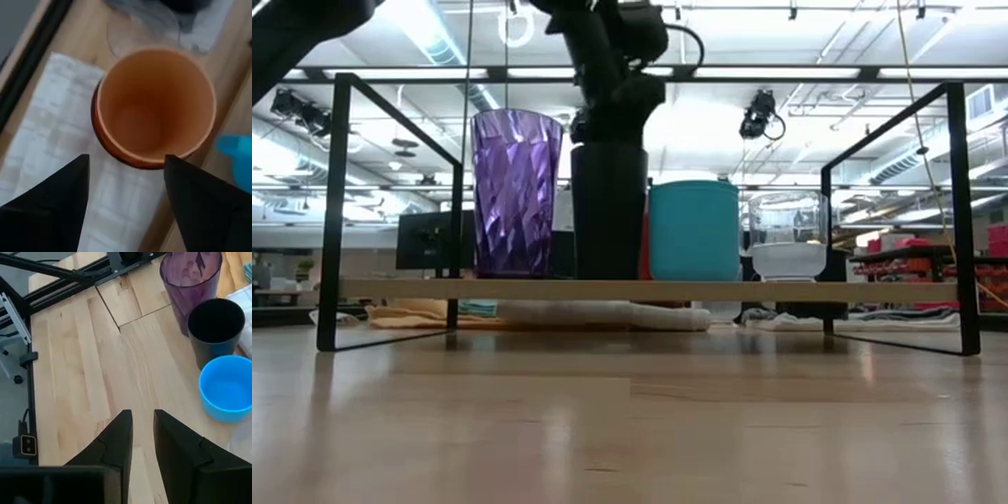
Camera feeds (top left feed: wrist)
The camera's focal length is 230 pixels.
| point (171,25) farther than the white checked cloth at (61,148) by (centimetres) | 4.4 |
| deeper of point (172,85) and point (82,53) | point (82,53) |
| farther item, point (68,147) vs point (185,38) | point (185,38) |
